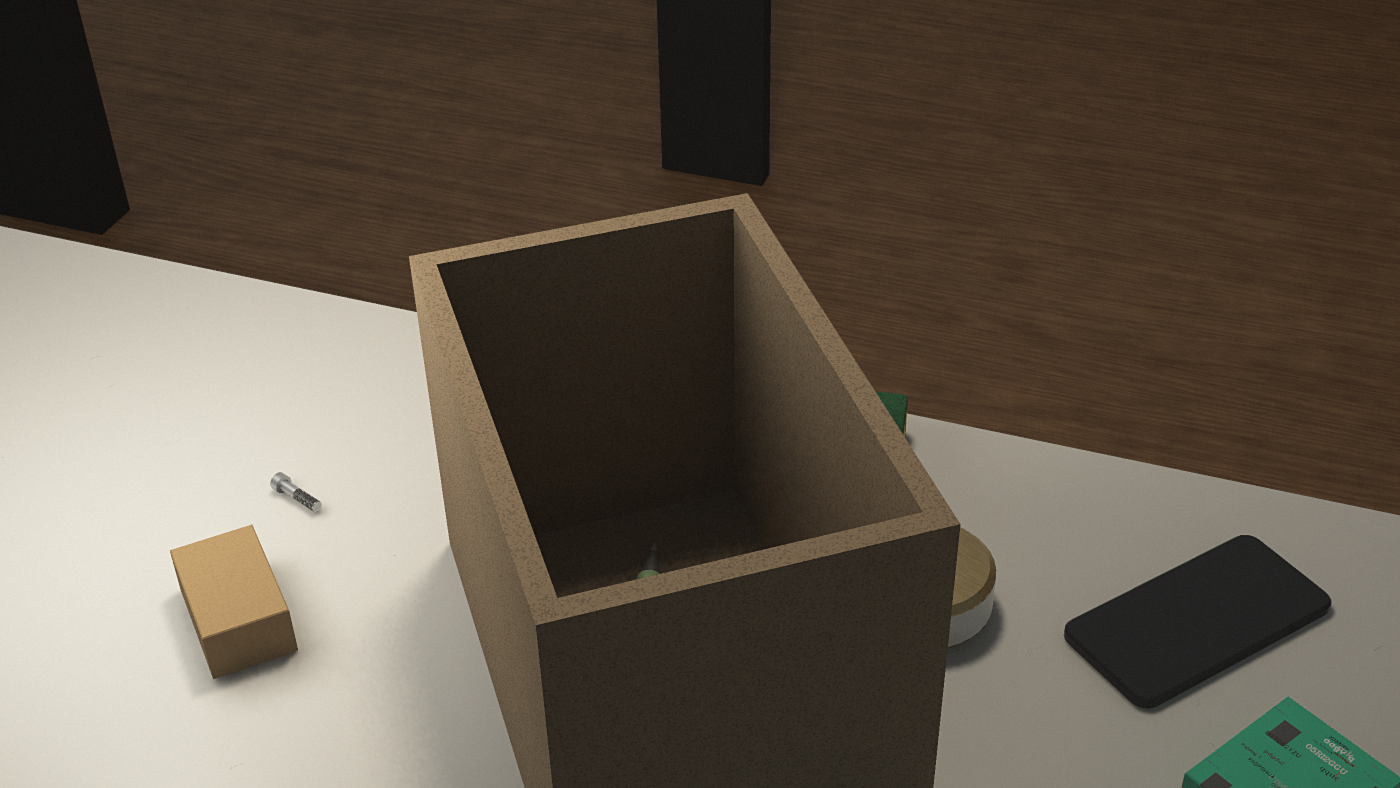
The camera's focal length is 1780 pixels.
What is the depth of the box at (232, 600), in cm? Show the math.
True size: about 5.3 cm
Edge pixels: (190, 615), (278, 585)
Size in the image = sqrt((278 - 190)^2 + (615 - 585)^2) = 93 px
Distance = focal length * true size / size in the image = 1780 * 5.3 / 93 = 101.4 cm
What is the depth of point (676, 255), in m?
1.033
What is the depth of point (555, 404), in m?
1.071
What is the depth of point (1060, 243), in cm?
287.4
